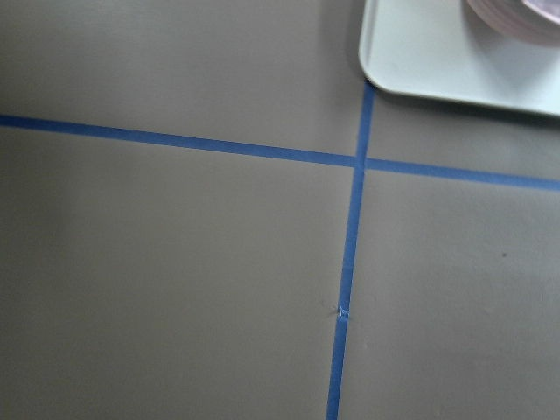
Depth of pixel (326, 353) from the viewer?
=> Somewhere near 35.8 centimetres.
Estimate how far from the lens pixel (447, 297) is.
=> The camera is 35.9 centimetres from pixel (447, 297).
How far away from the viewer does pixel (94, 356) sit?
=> Around 35.7 centimetres.
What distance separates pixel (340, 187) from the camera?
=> Roughly 36.0 centimetres from the viewpoint.
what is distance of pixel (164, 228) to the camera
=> Estimated at 35.9 centimetres.
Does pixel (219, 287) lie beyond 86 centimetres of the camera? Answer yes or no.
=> No.
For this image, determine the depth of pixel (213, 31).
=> Its depth is about 36.1 centimetres.
